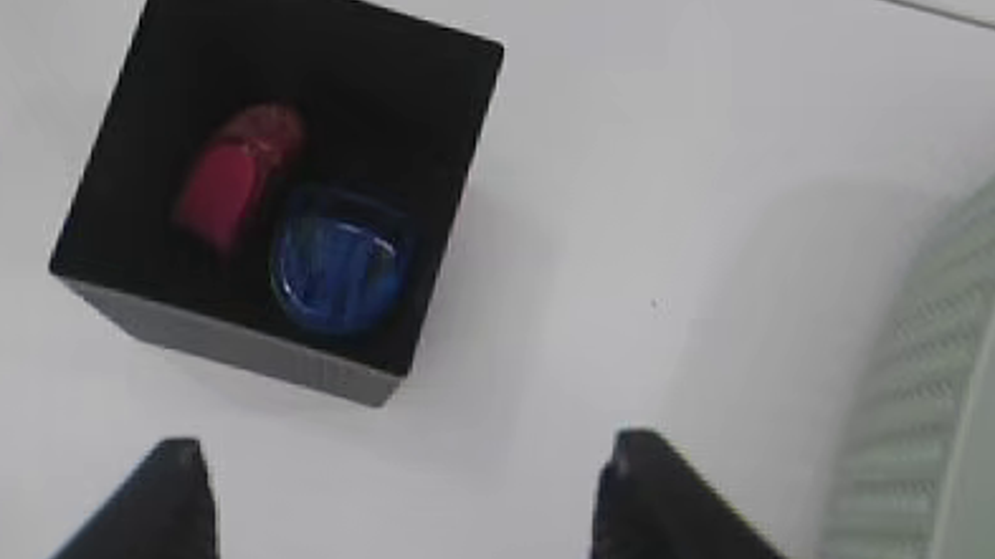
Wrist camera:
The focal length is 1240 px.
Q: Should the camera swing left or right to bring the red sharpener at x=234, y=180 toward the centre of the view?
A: Left.
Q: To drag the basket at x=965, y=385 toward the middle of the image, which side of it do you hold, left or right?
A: Left.
